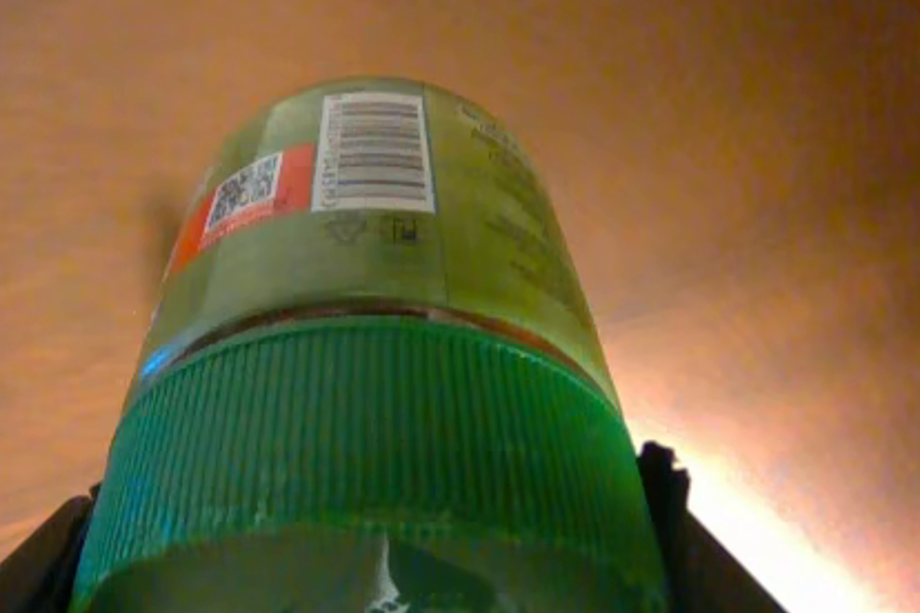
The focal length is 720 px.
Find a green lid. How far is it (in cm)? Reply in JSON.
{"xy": [381, 425], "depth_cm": 6.4}
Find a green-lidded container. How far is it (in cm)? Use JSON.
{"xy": [372, 523], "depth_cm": 5.8}
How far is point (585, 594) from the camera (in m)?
0.066
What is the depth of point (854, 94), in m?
0.393
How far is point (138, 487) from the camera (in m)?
0.068
